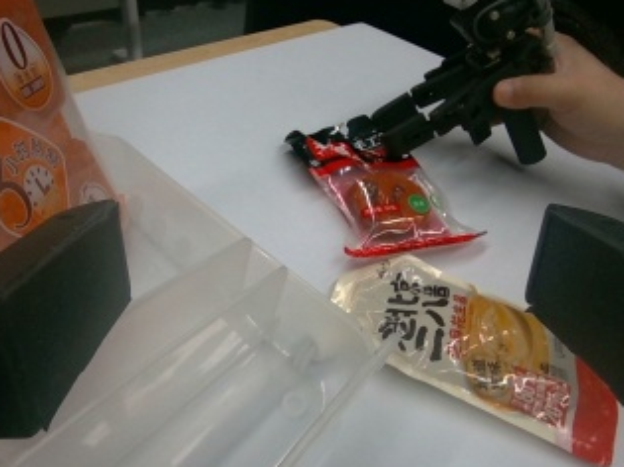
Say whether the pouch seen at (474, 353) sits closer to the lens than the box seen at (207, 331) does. no
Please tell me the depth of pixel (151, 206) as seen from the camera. The image puts pixel (151, 206) at a depth of 26.6 centimetres.
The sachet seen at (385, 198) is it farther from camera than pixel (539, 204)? no
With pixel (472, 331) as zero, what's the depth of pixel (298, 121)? Relative to the camera, pixel (298, 121) is deeper than pixel (472, 331) by 17.1 centimetres.
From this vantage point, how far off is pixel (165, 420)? From the viewpoint of this photo, pixel (165, 420) is 19.8 centimetres away.
